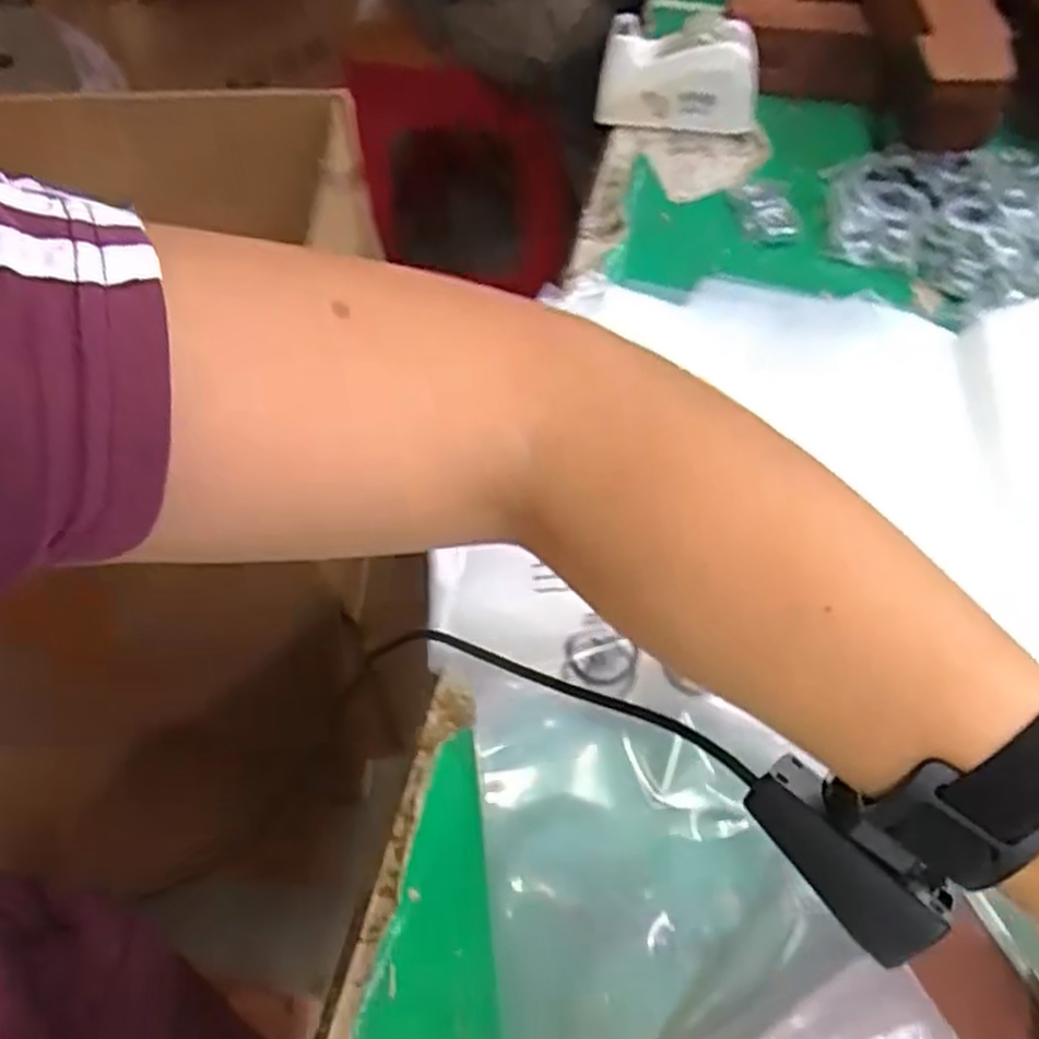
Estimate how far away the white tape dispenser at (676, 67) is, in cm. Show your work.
Endpoints: (599, 74), (758, 74)
Actual size ≈ 11.9 cm
Size in pixels = 758 − 599 = 159 px
Focal length ≈ 830 px
Depth = focal length × actual size ÷ size in pixels = 830 × 11.9 ÷ 159 = 62.1 cm
